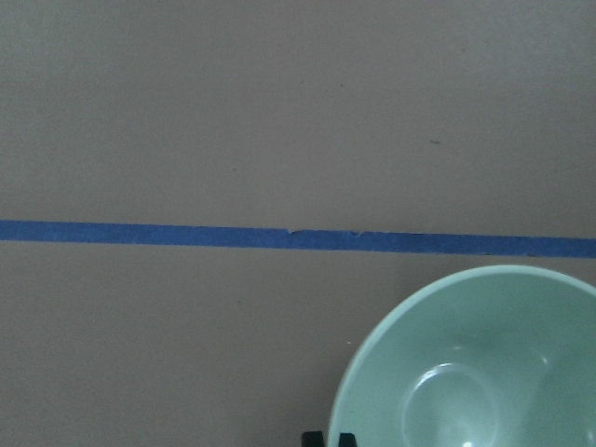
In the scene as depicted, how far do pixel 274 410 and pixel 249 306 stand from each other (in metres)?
0.047

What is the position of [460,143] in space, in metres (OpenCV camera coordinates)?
(0.080, -0.041, 0.214)

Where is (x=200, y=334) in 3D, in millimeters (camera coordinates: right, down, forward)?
(-44, 49, 197)

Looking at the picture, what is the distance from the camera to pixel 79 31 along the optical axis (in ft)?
0.723

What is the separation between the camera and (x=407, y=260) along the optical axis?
20.3 cm

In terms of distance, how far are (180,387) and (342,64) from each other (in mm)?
173

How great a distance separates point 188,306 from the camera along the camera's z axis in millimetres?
199

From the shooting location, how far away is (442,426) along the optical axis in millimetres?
191

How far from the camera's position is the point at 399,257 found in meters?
0.203

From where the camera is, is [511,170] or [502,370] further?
[511,170]

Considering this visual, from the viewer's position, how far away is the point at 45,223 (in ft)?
0.669

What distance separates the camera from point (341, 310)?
200 millimetres

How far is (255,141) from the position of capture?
212 mm

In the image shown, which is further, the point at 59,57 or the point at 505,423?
the point at 59,57

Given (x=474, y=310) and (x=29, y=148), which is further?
(x=29, y=148)

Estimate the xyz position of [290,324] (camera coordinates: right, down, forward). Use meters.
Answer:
(-0.004, 0.045, 0.198)

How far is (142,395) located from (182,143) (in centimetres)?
11.7

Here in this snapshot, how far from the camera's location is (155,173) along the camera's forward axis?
209 millimetres

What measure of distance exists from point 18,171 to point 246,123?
0.368ft

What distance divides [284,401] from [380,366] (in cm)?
4.6

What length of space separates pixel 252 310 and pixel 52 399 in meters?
0.096
